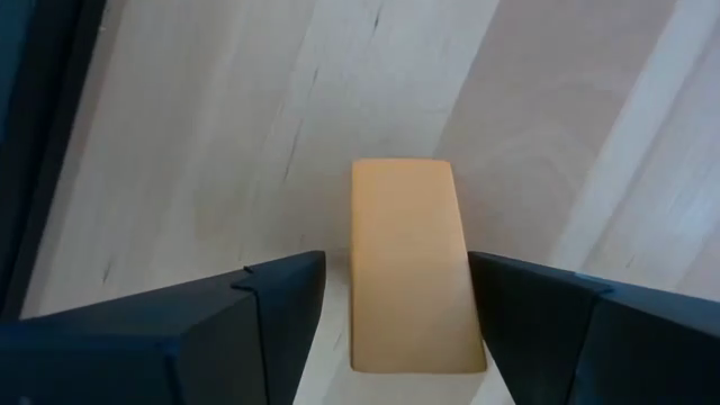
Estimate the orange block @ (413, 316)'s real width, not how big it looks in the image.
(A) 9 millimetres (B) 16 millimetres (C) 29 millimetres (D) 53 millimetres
(C) 29 millimetres
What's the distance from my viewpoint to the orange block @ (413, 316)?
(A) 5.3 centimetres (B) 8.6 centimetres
(B) 8.6 centimetres
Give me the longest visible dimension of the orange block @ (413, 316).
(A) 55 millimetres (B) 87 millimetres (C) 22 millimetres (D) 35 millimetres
(A) 55 millimetres
